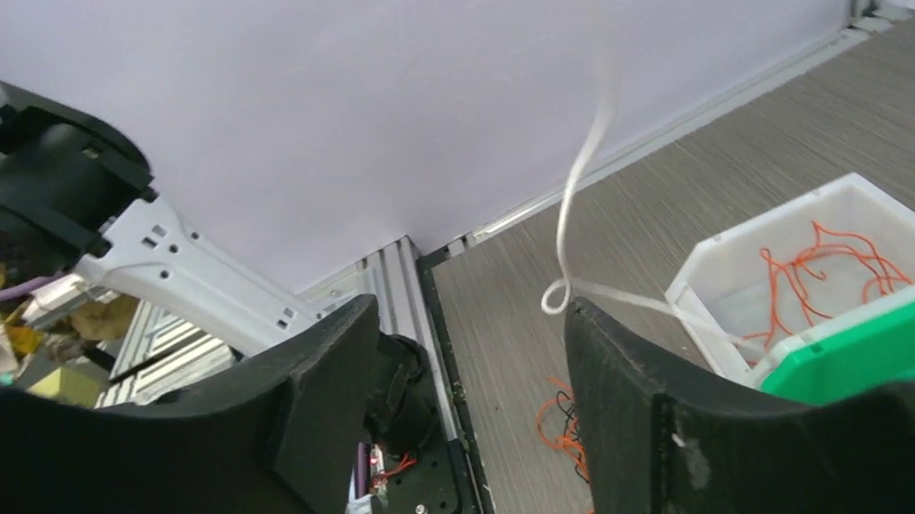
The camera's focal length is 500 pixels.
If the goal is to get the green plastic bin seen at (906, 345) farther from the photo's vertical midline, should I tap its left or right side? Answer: left
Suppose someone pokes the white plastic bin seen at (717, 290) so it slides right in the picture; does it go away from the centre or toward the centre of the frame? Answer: away from the centre
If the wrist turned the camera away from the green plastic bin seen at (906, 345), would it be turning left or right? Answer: left
